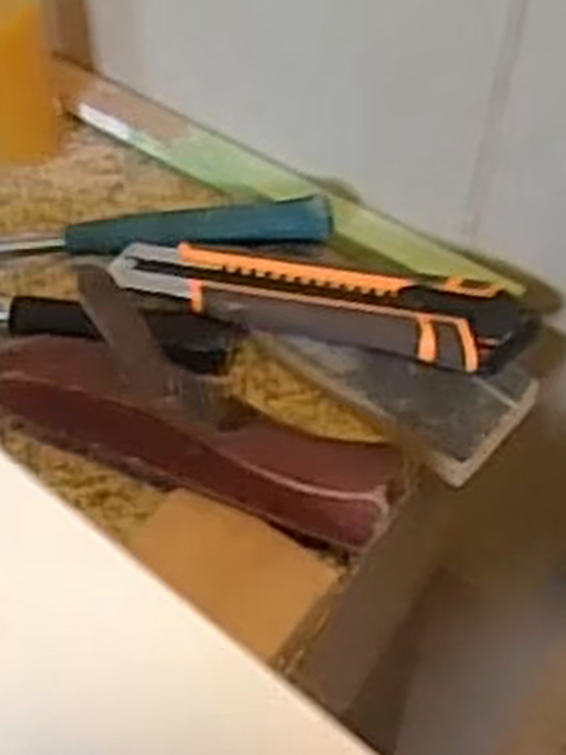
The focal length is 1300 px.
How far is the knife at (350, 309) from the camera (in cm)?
60.5
